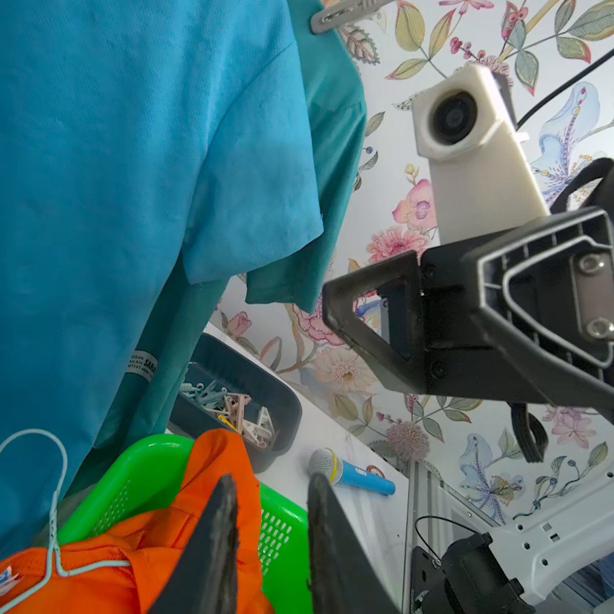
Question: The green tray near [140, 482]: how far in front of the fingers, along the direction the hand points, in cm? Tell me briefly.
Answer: 18.4 centimetres more.

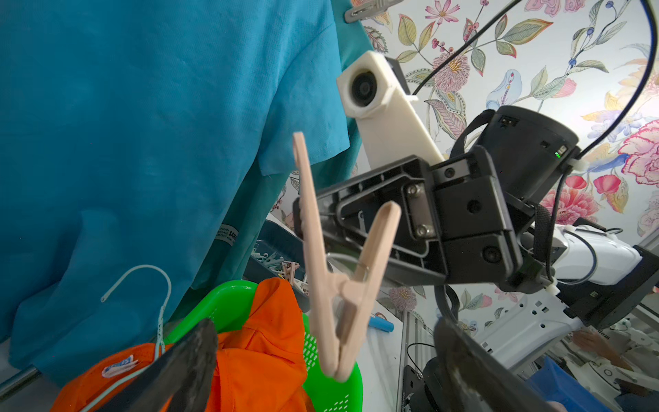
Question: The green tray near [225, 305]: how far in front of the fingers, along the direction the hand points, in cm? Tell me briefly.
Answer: 19.5 centimetres more.

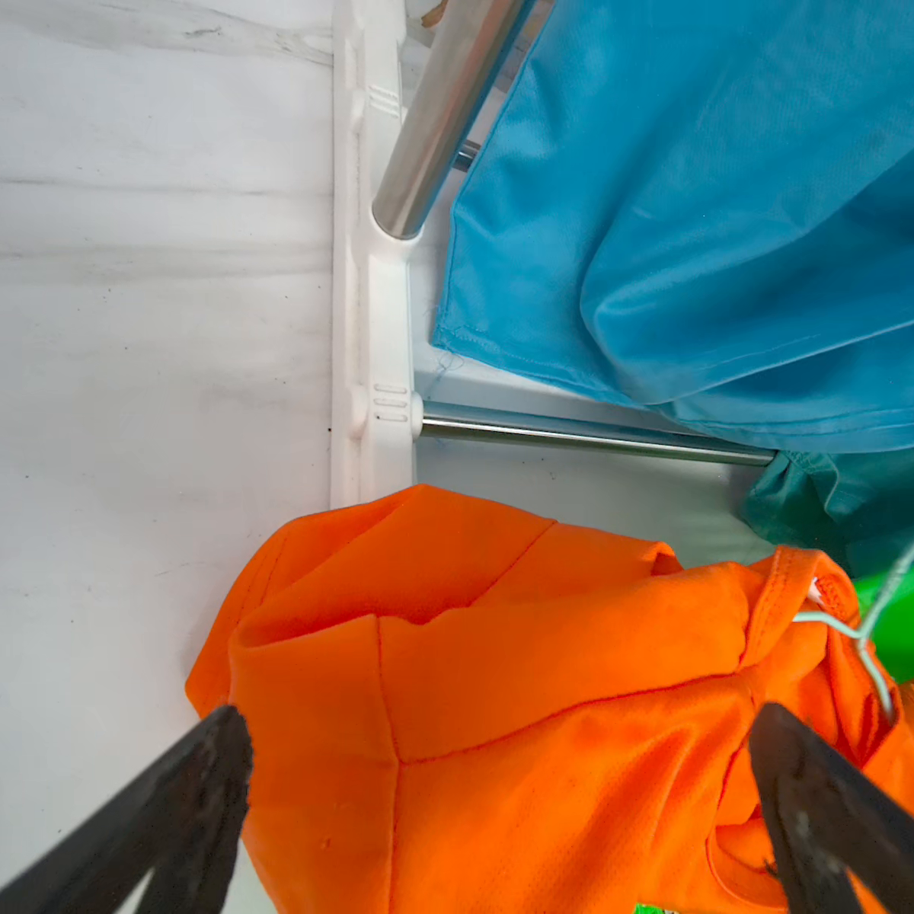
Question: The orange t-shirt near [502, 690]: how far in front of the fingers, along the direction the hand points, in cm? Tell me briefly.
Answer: 2.5 centimetres more.

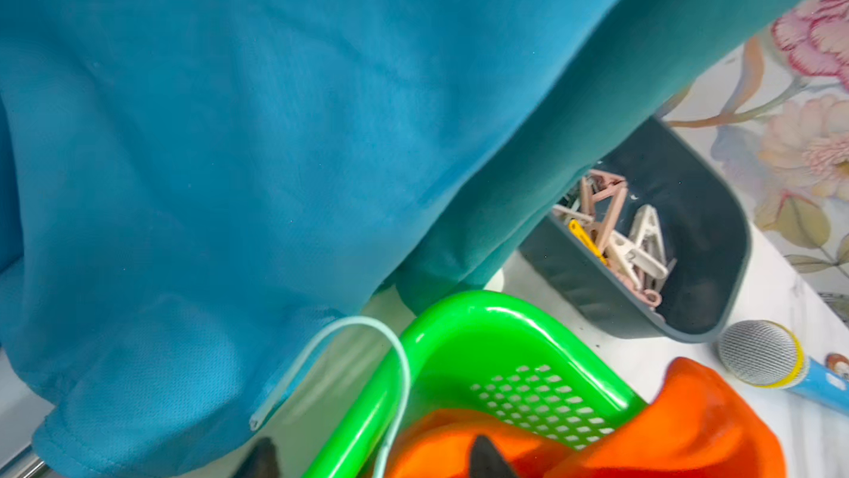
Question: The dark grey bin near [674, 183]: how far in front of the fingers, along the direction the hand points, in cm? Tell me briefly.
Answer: 27.7 centimetres more.

